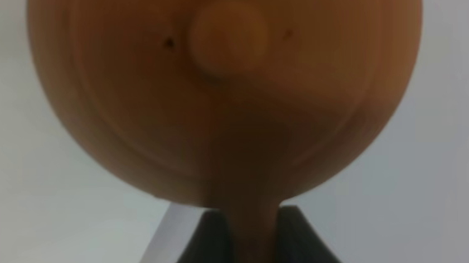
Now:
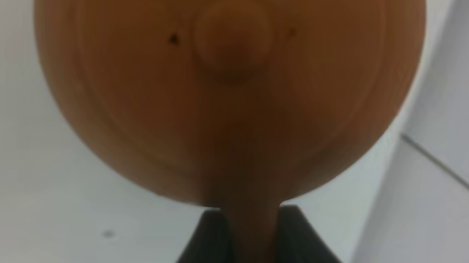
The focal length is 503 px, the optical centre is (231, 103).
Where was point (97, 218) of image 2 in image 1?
out of view
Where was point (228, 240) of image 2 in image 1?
on the gripper
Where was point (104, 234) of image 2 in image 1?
out of view
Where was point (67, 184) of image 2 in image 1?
out of view
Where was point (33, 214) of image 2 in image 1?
out of view
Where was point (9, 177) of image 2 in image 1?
out of view
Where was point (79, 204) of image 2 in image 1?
out of view
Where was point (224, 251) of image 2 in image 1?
on the gripper
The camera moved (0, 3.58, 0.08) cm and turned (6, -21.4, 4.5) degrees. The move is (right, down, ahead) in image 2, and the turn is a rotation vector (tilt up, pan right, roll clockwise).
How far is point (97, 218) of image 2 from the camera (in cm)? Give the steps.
In image 1: out of view, so can't triangulate
Depth ≈ 24.3 cm
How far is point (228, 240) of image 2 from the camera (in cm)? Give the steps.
In image 1: it moves with the camera, so can't triangulate
Depth ≈ 10.2 cm
